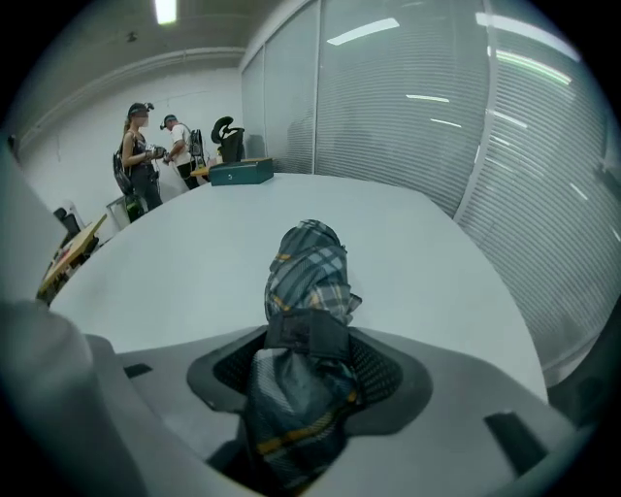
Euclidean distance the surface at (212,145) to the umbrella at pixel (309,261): 3.283 m
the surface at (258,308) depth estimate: 0.136 m
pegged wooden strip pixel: no pegged wooden strip in view
